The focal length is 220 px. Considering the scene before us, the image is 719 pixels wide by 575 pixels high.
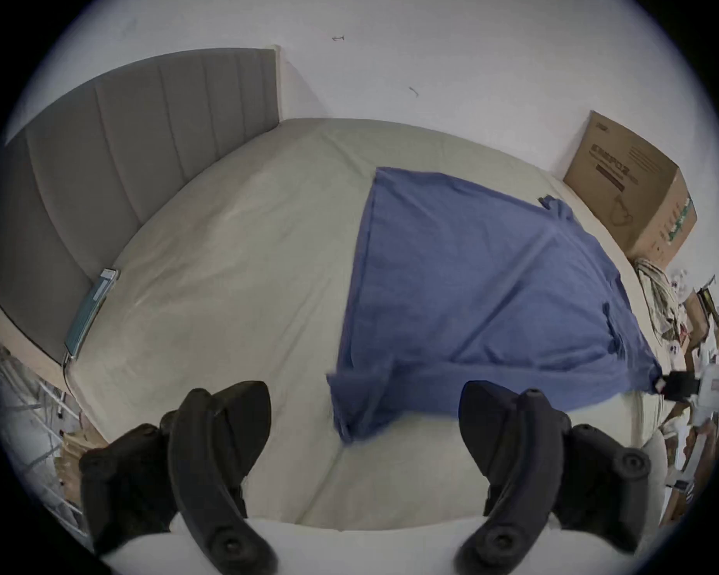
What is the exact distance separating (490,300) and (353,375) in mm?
181

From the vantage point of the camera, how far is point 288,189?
13.81 inches

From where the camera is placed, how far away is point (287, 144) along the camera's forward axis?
1.721 ft

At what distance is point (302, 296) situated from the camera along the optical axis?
0.720ft

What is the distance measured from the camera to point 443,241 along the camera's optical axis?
288mm

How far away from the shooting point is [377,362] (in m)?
0.180

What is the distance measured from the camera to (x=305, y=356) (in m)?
0.182

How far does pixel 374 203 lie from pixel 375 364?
0.249m

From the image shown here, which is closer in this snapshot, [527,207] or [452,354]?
[452,354]

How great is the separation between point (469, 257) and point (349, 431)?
25.3 cm

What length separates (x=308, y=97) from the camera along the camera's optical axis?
0.725 metres

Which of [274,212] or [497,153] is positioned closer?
[274,212]

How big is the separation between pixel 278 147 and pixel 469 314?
616 millimetres

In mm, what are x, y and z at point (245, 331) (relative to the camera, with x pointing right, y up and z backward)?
(-109, -42, -191)

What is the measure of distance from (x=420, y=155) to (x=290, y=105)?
723mm

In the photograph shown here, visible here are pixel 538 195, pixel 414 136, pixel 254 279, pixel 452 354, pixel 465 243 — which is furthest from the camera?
pixel 414 136

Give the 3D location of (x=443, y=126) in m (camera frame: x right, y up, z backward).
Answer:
(0.369, 0.718, -0.767)

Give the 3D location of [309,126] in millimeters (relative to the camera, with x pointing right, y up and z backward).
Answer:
(-192, 609, -678)

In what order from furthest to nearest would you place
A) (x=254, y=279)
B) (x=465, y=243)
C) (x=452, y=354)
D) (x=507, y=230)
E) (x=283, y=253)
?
(x=507, y=230) > (x=465, y=243) > (x=283, y=253) > (x=254, y=279) > (x=452, y=354)

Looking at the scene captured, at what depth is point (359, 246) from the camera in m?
0.268

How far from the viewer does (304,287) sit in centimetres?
22.7

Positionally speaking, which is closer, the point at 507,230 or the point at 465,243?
the point at 465,243

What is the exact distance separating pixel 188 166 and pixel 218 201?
0.223 meters
